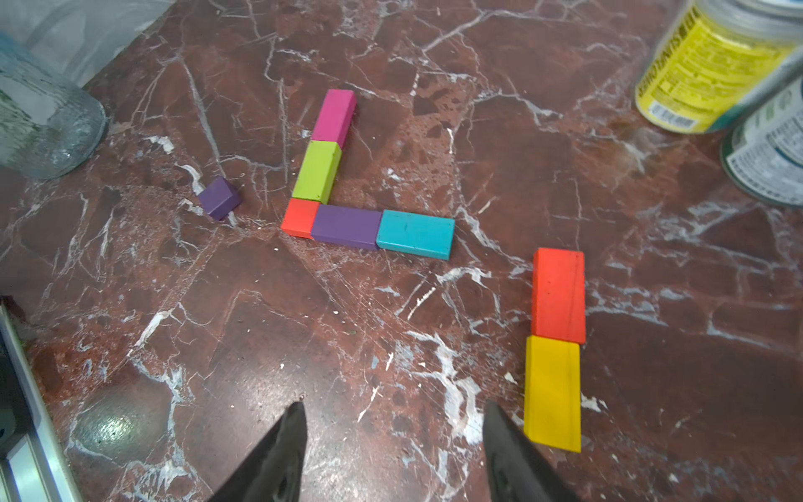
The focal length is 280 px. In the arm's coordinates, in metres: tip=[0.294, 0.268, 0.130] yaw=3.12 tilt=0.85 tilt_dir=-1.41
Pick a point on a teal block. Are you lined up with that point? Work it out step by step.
Teal block: pixel (416, 234)
Where the gripper would land if lowered vertically: (426, 390)
Offset right in the image ≈ -0.003 m
Offset up in the image ≈ 0.108 m
Image right, in the arm's axes = (cos(yaw), sin(yaw)) = (cos(3.12), sin(3.12)) = (-1.000, 0.022)
Image up, in the arm's axes = (-sin(yaw), cos(yaw)) = (-0.022, -1.000)
Move = offset right × image right + offset up × image up = -0.003 × (-1.000, 0.022) + 0.108 × (-0.022, -1.000) = (0.001, -0.108) m
New position = tip + move = (0.294, 0.268) + (0.001, -0.108) = (0.295, 0.160) m
Length of the move = √(0.001² + (-0.108)²) = 0.108 m
Lined up (within 0.02 m)? 0.108 ≥ 0.02, so no
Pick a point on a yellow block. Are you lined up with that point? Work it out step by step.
Yellow block: pixel (553, 356)
Where the gripper would land if lowered vertically: (426, 390)
Offset right in the image ≈ 0.085 m
Offset up in the image ≈ 0.022 m
Image right, in the arm's axes = (cos(yaw), sin(yaw)) = (cos(3.12), sin(3.12)) = (-1.000, 0.022)
Image up, in the arm's axes = (-sin(yaw), cos(yaw)) = (-0.022, -1.000)
Move = offset right × image right + offset up × image up = 0.085 × (-1.000, 0.022) + 0.022 × (-0.022, -1.000) = (-0.085, -0.020) m
New position = tip + move = (0.294, 0.268) + (-0.085, -0.020) = (0.209, 0.248) m
Length of the move = √((-0.085)² + (-0.020)²) = 0.087 m
Lined up (within 0.02 m)? 0.087 ≥ 0.02, so no
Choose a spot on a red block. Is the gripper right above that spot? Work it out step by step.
Red block: pixel (558, 265)
Where the gripper would land if lowered vertically: (426, 390)
Offset right in the image ≈ 0.098 m
Offset up in the image ≈ 0.078 m
Image right, in the arm's axes = (cos(yaw), sin(yaw)) = (cos(3.12), sin(3.12)) = (-1.000, 0.022)
Image up, in the arm's axes = (-sin(yaw), cos(yaw)) = (-0.022, -1.000)
Move = offset right × image right + offset up × image up = 0.098 × (-1.000, 0.022) + 0.078 × (-0.022, -1.000) = (-0.100, -0.076) m
New position = tip + move = (0.294, 0.268) + (-0.100, -0.076) = (0.194, 0.192) m
Length of the move = √((-0.100)² + (-0.076)²) = 0.126 m
Lined up (within 0.02 m)? 0.126 ≥ 0.02, so no
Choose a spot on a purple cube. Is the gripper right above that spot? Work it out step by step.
Purple cube: pixel (218, 197)
Where the gripper would land if lowered vertically: (426, 390)
Offset right in the image ≈ -0.197 m
Offset up in the image ≈ 0.159 m
Image right, in the arm's axes = (cos(yaw), sin(yaw)) = (cos(3.12), sin(3.12)) = (-1.000, 0.022)
Image up, in the arm's axes = (-sin(yaw), cos(yaw)) = (-0.022, -1.000)
Move = offset right × image right + offset up × image up = -0.197 × (-1.000, 0.022) + 0.159 × (-0.022, -1.000) = (0.194, -0.163) m
New position = tip + move = (0.294, 0.268) + (0.194, -0.163) = (0.488, 0.105) m
Length of the move = √(0.194² + (-0.163)²) = 0.253 m
Lined up (within 0.02 m)? 0.253 ≥ 0.02, so no
